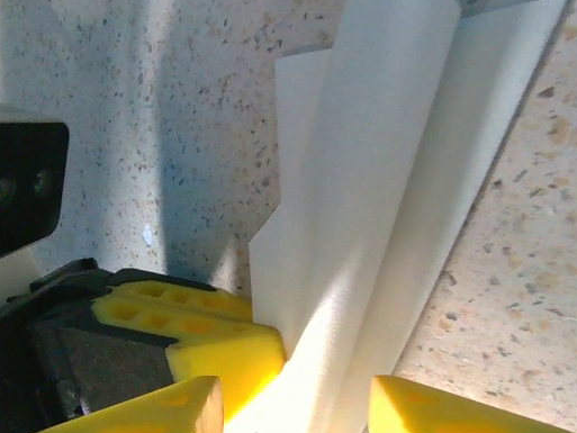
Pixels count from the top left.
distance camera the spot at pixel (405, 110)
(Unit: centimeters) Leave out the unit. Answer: 11.7
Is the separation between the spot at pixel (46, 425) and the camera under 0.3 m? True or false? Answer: true
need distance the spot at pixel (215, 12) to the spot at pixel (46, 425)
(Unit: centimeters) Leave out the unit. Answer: 15.1
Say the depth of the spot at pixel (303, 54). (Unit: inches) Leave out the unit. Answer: 5.4
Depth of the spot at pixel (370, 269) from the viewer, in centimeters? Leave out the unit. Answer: 13.0
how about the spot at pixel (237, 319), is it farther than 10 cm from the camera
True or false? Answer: true
